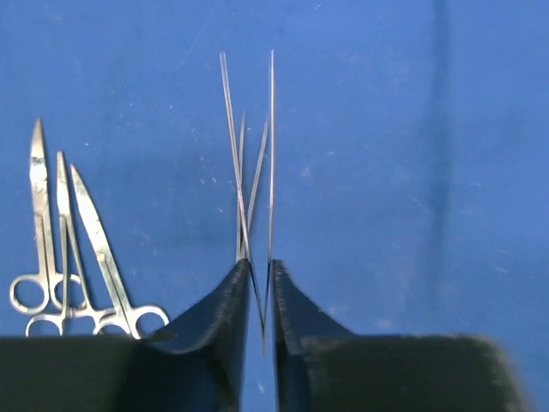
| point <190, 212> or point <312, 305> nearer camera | point <312, 305> |
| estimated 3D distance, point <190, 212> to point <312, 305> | 15.3 cm |
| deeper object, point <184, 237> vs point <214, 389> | point <184, 237> |
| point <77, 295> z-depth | 23.4 cm |
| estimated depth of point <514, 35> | 21.1 cm |
